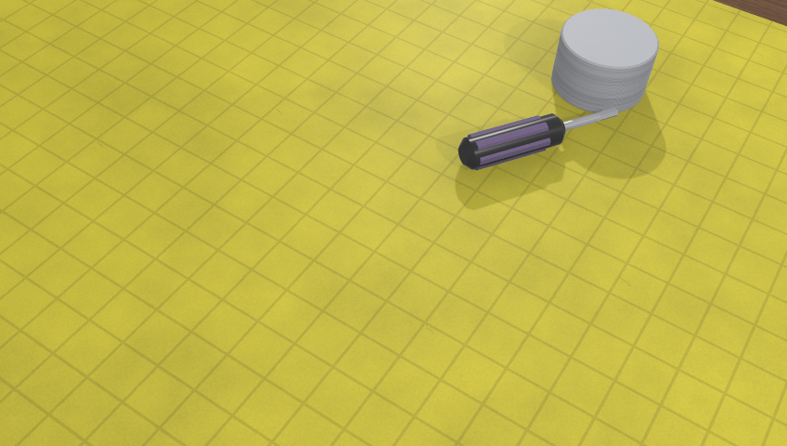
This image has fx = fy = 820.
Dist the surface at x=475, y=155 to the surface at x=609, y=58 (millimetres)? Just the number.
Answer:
81
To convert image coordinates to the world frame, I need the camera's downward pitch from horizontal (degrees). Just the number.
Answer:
50
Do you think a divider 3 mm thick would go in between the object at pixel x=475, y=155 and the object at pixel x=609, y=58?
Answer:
Yep
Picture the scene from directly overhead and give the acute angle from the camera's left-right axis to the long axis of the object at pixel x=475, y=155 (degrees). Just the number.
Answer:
22
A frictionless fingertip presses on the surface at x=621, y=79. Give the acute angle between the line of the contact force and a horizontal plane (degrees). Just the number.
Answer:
0
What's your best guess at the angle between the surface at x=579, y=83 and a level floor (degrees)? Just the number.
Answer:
90
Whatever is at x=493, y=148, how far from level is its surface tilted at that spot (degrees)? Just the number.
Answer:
54
